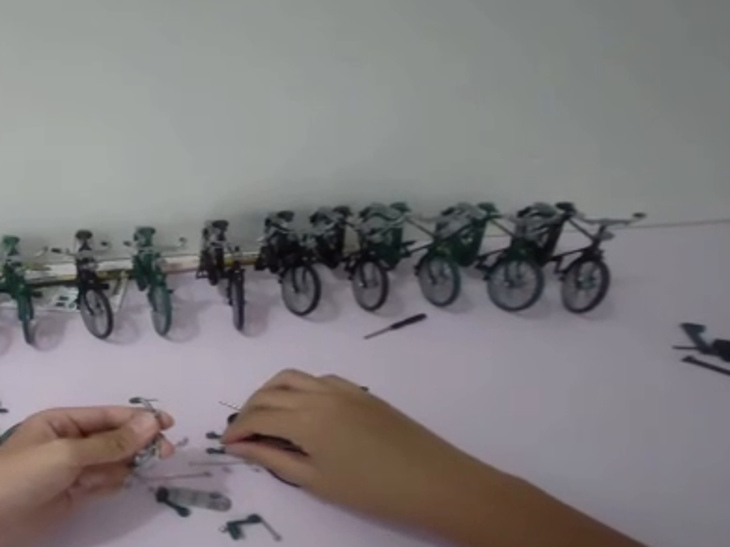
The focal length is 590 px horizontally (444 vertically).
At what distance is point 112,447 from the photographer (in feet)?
0.970

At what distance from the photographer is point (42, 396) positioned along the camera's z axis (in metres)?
0.428

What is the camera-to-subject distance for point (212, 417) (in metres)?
0.452

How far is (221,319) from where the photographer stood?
0.591 meters

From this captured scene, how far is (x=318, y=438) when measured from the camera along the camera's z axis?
357mm

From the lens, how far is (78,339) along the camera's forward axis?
0.511 m

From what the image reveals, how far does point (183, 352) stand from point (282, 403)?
0.177 meters

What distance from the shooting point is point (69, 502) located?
0.311 meters

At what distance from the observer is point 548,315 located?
709 mm

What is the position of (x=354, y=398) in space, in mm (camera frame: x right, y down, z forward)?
(-2, 101, 395)

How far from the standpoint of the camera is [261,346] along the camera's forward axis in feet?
1.853

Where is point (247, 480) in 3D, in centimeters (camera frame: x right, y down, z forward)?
(-6.5, 18.4, 39.7)

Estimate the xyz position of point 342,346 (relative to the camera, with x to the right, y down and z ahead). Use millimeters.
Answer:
(-15, 87, 588)
